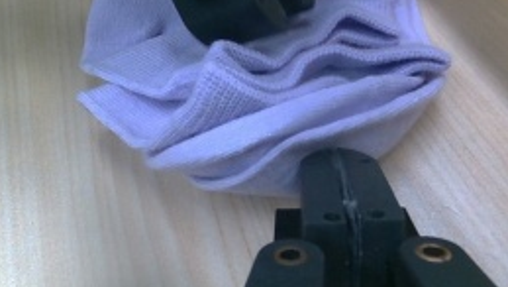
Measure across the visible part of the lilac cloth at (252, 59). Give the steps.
Actual size ≈ 8.8 cm
Edges: (83, 59), (448, 59)
Size in pixels = 448 − 83 = 365 px
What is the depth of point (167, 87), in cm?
9.5
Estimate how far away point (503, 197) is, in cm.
11.1
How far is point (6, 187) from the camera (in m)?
0.128
